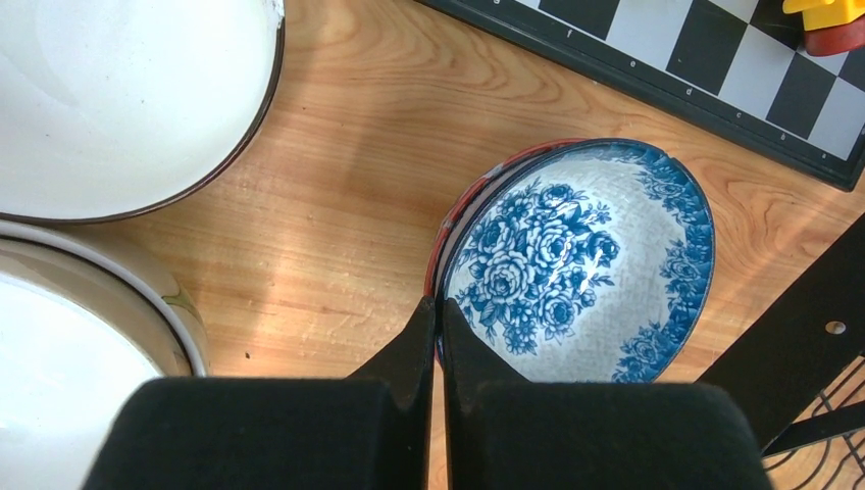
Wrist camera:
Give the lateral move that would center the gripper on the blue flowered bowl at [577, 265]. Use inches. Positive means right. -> 2.4
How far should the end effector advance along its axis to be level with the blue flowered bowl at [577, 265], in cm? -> 3.7
